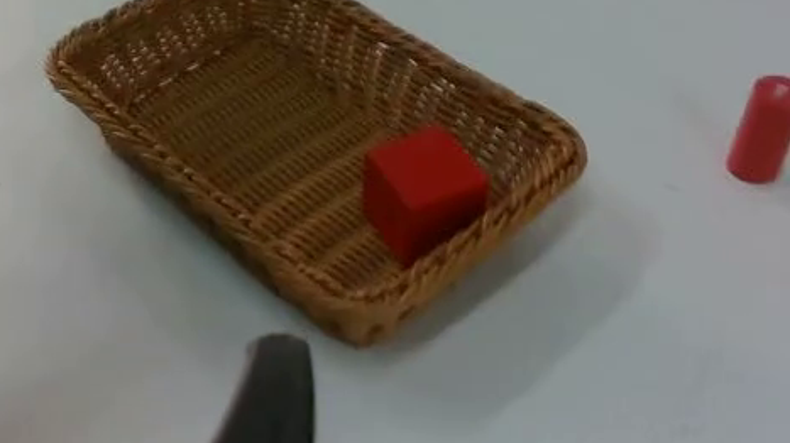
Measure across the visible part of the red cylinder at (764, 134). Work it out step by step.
True size ≈ 6.6 cm
Edge pixels: (749, 181), (783, 76)
Size in pixels = √((783 - 749)² + (181 - 76)²) = 110 px
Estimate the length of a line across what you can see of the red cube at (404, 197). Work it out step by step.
True size ≈ 6.7 cm
Edge pixels: (369, 222), (468, 154)
Size in pixels = √((468 - 369)² + (222 - 154)²) = 120 px
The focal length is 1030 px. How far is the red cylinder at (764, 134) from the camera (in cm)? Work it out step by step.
Depth = focal length · true size / size in pixels = 1030 · 6.6 / 110 = 61.8 cm
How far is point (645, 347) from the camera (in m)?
0.520
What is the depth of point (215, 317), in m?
0.547
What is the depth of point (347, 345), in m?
0.528
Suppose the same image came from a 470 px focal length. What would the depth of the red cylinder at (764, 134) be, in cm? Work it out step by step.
Depth = focal length · true size / size in pixels = 470 · 6.6 / 110 = 28.2 cm
